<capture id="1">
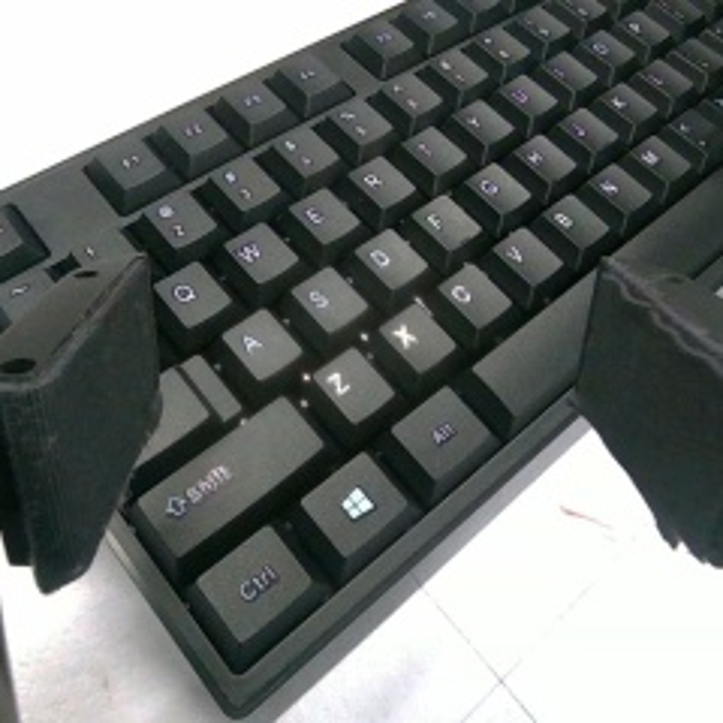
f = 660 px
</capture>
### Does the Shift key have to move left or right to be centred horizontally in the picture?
Right.

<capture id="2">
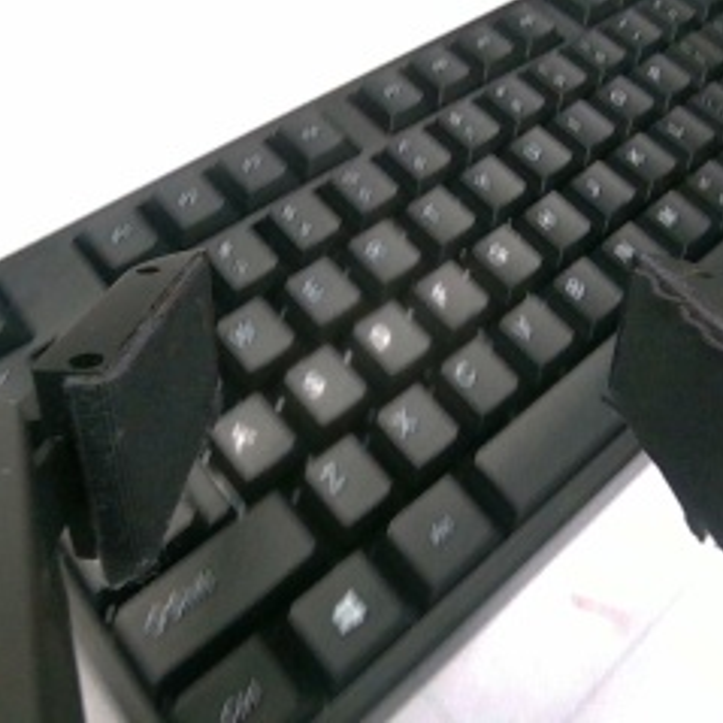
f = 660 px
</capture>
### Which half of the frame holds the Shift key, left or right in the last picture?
Left.

